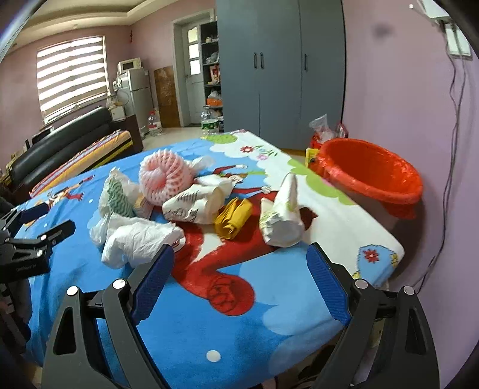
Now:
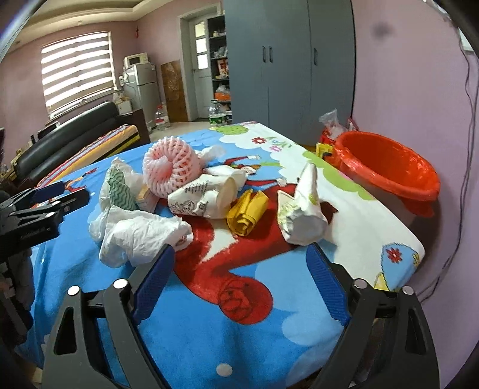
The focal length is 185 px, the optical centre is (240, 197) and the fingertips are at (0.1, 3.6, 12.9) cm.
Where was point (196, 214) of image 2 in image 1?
[188, 220]
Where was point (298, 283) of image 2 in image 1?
[279, 280]
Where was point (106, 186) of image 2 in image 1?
[105, 194]
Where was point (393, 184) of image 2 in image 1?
[373, 190]
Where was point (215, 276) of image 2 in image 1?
[204, 275]
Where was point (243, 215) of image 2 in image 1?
[228, 221]
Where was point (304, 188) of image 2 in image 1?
[282, 197]
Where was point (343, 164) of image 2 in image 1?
[325, 171]
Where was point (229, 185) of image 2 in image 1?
[217, 194]
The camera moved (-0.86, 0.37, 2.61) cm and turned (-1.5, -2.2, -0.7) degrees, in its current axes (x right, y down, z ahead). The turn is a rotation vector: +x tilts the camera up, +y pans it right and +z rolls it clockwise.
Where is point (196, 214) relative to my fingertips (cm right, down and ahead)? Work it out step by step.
In image 1: (188, 220)
Lens distortion: small
With the camera's turn undone = (188, 220) rotated by (1.5, 2.2, 0.7) degrees = (195, 214)
Parallax in x = 195 − 196 = -1 px, too small to triangulate
Depth by eye ≈ 21.2 cm
Right of the camera ≈ -5.2 cm
Down from the camera ≈ 2.0 cm
Offset = (right, down, depth) − fingertips = (-5.2, 2.0, 21.2) − (0.1, 3.6, 12.9) = (-5.3, -1.6, 8.3) cm
Between the fingers? no
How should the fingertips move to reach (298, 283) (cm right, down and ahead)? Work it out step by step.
In image 1: (279, 280)
Lens distortion: too large to triangulate
Depth by eye ≈ 15.4 cm
Right of the camera ≈ 5.4 cm
Down from the camera ≈ 8.1 cm
Offset = (right, down, depth) − fingertips = (5.4, 8.1, 15.4) − (0.1, 3.6, 12.9) = (5.3, 4.5, 2.5) cm
Between the fingers? no
